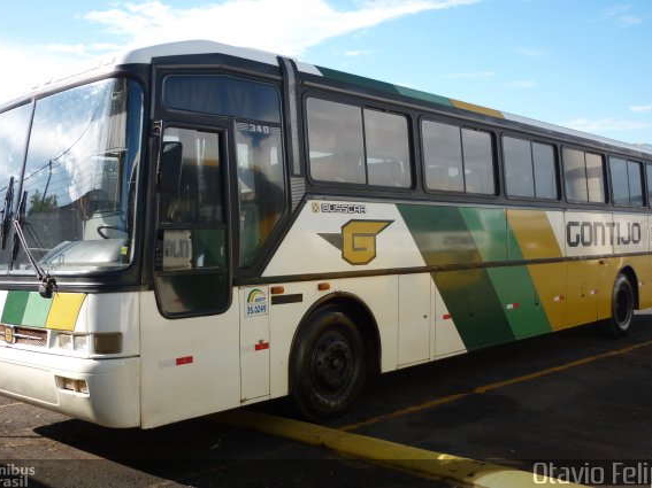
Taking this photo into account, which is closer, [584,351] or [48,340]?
[48,340]

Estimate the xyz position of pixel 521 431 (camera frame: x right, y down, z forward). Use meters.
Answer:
(1.78, 1.70, 6.08)

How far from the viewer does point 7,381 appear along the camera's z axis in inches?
208

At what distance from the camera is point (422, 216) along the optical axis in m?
7.44

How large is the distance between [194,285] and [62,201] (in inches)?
47.5

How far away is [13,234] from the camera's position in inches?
212

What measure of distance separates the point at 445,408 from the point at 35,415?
4.14 metres

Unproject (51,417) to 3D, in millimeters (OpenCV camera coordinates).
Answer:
(-2698, 1704, 6521)

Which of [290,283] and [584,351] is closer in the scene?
[290,283]

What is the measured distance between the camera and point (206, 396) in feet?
16.9

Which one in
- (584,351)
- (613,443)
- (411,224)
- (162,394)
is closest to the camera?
(162,394)

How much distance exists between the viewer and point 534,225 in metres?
9.35

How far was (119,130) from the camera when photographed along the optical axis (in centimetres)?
495

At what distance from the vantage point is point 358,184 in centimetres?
671

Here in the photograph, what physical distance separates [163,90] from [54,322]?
1.91m

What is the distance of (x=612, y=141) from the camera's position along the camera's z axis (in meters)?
11.8

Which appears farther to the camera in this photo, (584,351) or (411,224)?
(584,351)

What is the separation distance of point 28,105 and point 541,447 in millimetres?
5242

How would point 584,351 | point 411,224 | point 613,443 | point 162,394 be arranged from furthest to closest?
point 584,351
point 411,224
point 613,443
point 162,394

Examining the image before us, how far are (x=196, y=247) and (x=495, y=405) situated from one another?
146 inches

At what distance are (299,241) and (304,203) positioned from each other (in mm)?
358

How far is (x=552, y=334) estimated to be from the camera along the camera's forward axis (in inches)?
481

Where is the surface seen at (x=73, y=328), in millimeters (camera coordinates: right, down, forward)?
(-1796, 604, 4717)
